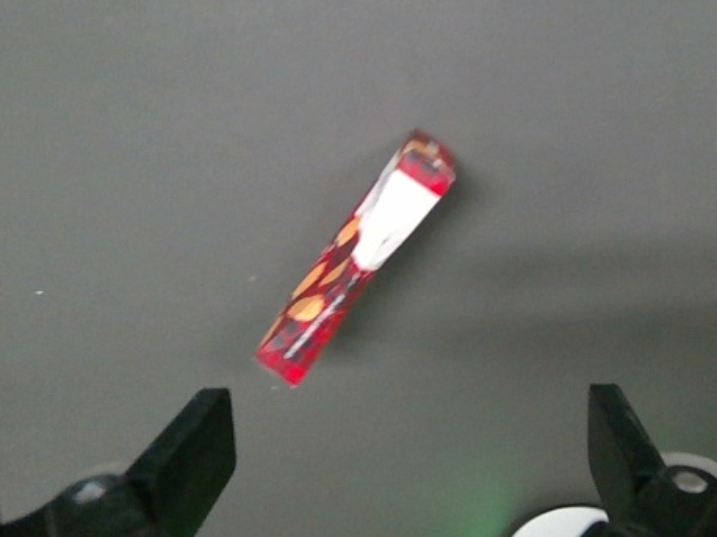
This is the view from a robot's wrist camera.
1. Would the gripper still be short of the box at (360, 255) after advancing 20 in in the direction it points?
no
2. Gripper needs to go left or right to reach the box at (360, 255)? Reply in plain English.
Left, that's it.
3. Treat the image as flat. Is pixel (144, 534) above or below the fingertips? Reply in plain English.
In the image, pixel (144, 534) is below the fingertips.
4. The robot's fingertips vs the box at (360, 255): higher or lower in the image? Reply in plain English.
In the image, the robot's fingertips appear lower than the box at (360, 255).
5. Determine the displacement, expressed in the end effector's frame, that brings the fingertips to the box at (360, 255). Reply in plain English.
Shift 2.0 in to the left, 1.4 in down and 10.9 in forward.
